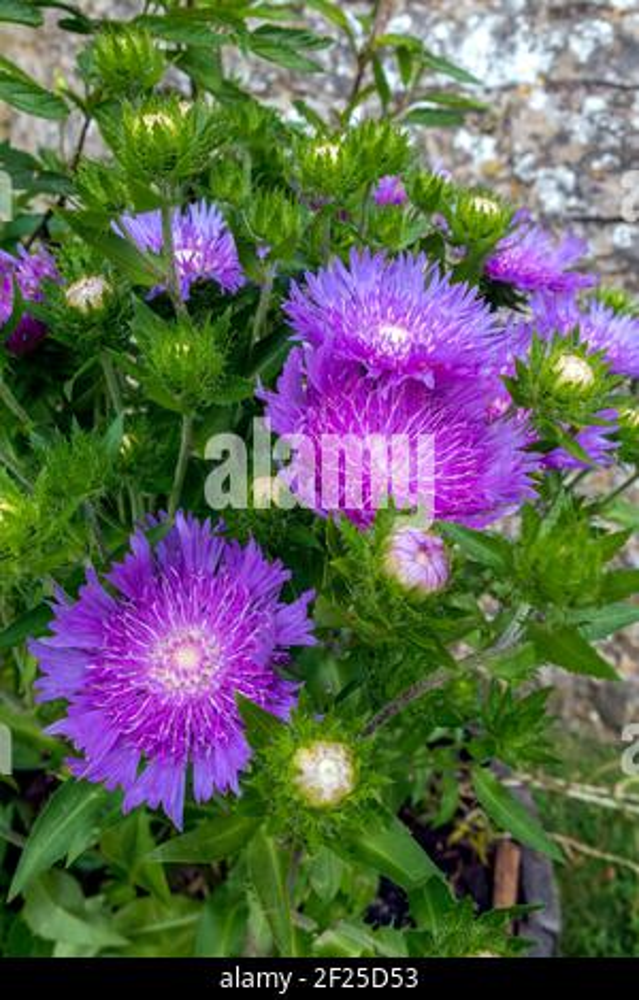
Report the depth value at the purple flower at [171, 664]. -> Roughly 44.1 centimeters.
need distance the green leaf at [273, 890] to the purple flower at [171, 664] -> I'd say 6.9 centimeters.
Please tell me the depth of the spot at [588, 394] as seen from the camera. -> I'd say 42.9 centimeters.
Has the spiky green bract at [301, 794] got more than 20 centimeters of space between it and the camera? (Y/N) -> Y
